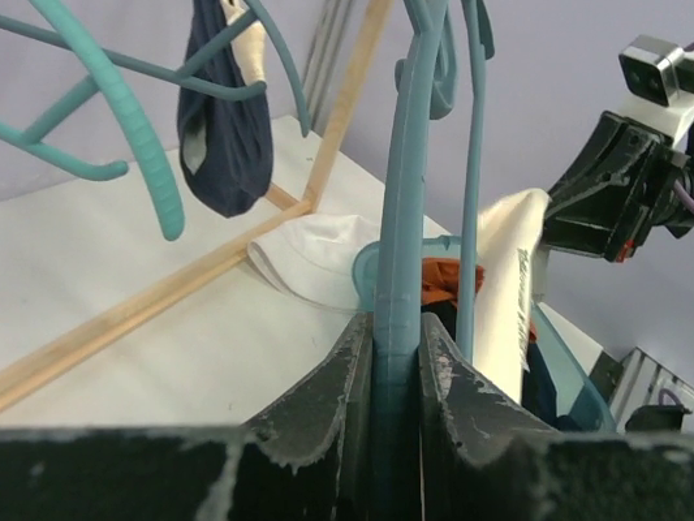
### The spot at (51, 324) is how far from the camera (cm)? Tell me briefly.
From where the picture was taken, the spot at (51, 324) is about 62.9cm away.

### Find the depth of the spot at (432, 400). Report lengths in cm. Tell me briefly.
The spot at (432, 400) lies at roughly 8.7cm from the camera.

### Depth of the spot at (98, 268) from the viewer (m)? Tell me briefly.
In camera coordinates, the spot at (98, 268) has a depth of 0.698m.

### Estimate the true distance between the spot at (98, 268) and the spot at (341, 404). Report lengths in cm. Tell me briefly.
Going straight from the spot at (98, 268) to the spot at (341, 404) covers 67.8cm.

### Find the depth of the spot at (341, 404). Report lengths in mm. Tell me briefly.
Seen from the camera, the spot at (341, 404) lies at a depth of 86mm.

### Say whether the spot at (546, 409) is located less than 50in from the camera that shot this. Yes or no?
Yes.

